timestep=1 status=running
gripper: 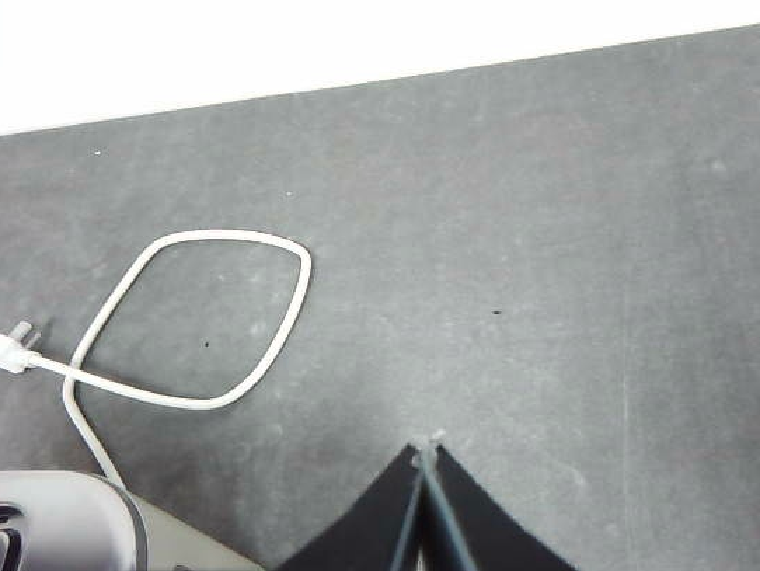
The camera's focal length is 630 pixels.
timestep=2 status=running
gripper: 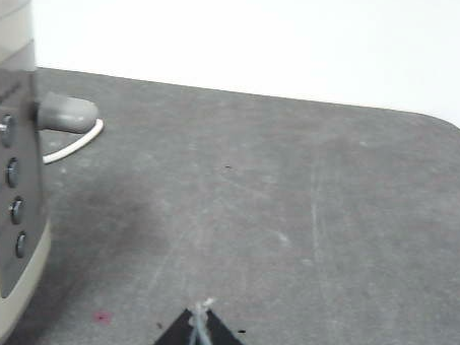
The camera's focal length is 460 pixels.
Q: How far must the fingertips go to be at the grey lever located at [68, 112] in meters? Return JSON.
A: {"value_m": 0.158}
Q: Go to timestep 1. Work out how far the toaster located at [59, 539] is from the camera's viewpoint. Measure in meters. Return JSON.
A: {"value_m": 0.227}
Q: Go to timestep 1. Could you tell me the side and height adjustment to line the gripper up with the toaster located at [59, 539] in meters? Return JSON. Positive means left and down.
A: {"left_m": 0.134, "down_m": 0.078}
